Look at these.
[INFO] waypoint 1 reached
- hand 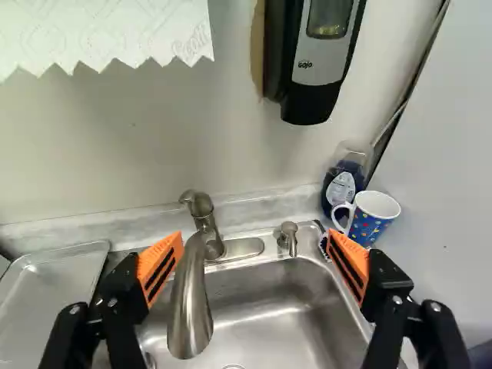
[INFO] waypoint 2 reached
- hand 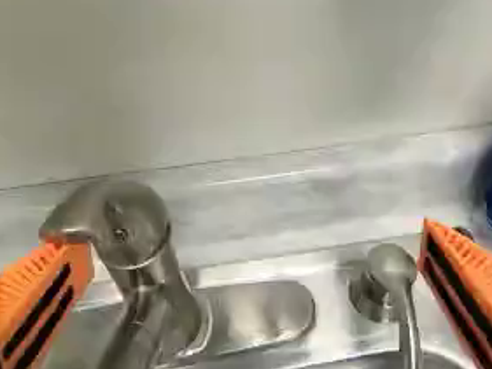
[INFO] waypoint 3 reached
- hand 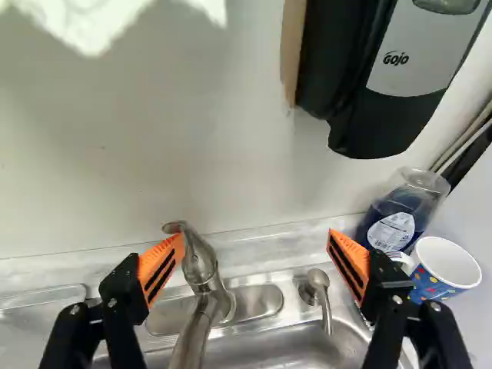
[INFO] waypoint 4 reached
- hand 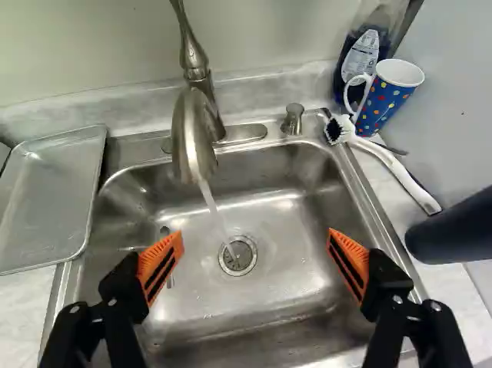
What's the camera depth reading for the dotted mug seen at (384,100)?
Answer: Roughly 356 mm.
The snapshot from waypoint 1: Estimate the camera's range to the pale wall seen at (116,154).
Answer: Roughly 365 mm.
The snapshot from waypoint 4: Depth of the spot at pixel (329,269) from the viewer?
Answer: Roughly 487 mm.
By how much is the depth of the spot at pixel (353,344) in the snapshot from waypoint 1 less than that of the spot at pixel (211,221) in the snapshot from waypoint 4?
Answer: 209 mm.
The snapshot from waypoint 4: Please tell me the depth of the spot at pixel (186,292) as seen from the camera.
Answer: Roughly 494 mm.
